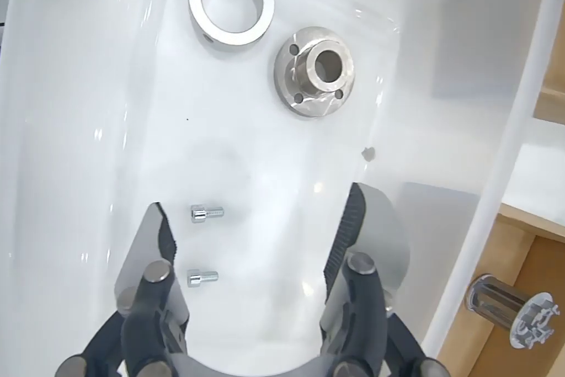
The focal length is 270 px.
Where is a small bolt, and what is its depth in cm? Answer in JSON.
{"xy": [200, 213], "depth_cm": 19.2}
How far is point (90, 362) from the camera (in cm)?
6.8
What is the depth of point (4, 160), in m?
0.151
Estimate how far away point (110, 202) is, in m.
0.177
